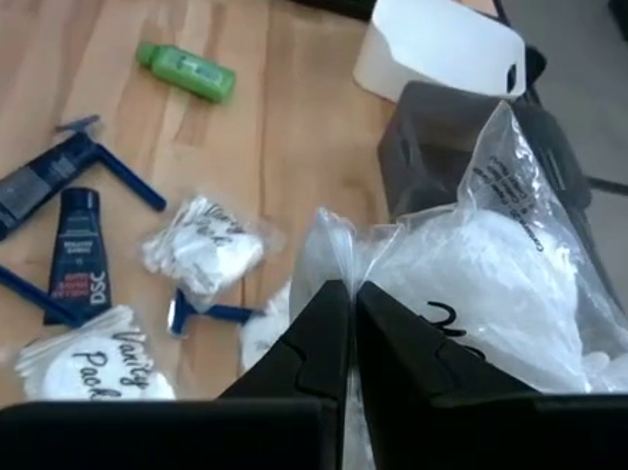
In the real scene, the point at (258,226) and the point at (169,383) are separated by 154 millimeters, point to point.
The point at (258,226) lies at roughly 424 millimeters from the camera.
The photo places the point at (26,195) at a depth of 357 millimeters.
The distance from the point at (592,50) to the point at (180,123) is 3079 millimeters.
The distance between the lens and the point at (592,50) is 2748 millimeters.
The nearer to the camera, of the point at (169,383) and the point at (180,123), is the point at (169,383).
